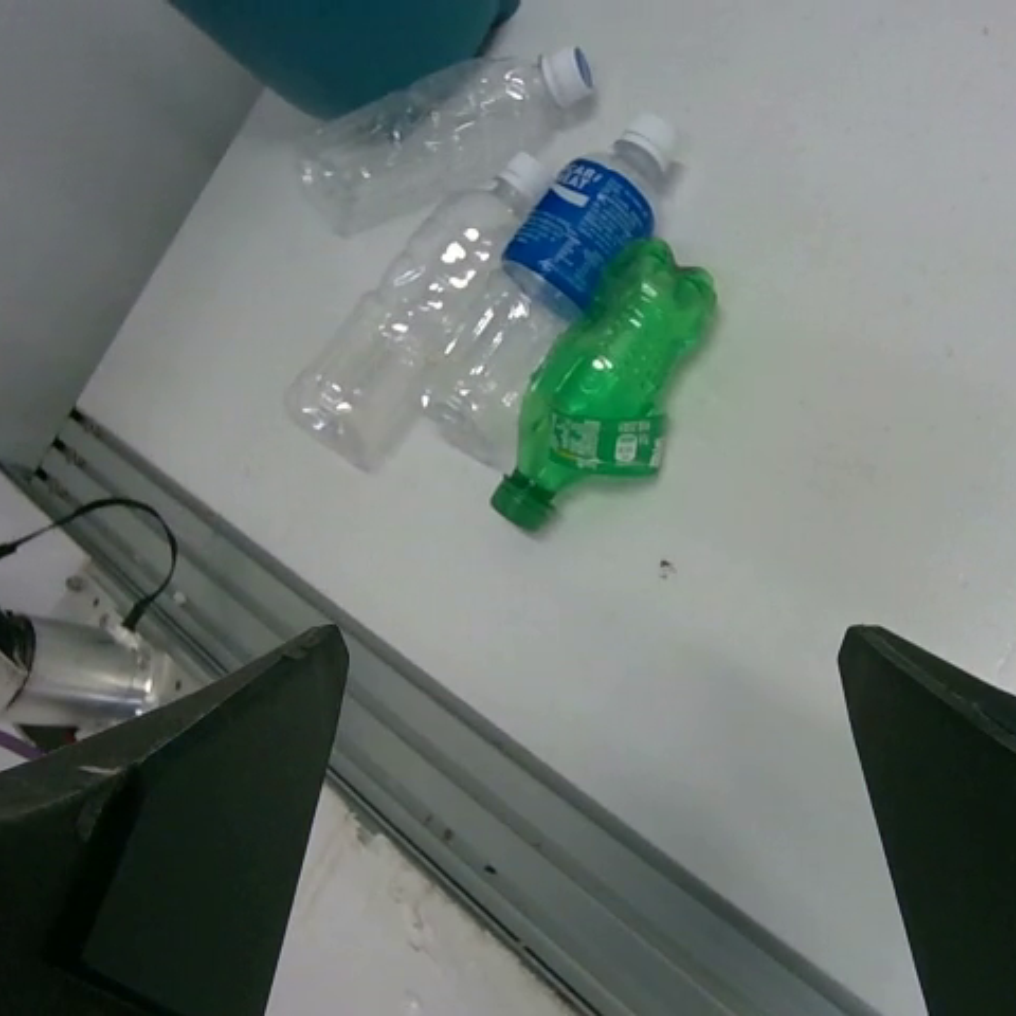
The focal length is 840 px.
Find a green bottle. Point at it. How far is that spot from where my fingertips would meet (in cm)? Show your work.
Where the fingertips would meet: at (589, 644), depth ≈ 14.9 cm
Green bottle: at (593, 422), depth ≈ 40.3 cm
Ahead = object depth - fingertip depth = 40.3 - 14.9 = 25.4 cm
Right of the fingertips ≈ -0.2 cm
Down from the fingertips ≈ -6.7 cm
Distance = sqrt(ahead^2 + right^2 + down^2) = sqrt(25.4^2 + (-0.2)^2 + (-6.7)^2) = 26.3 cm
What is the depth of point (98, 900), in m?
0.08
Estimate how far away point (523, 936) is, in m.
0.40
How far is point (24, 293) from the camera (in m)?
0.73
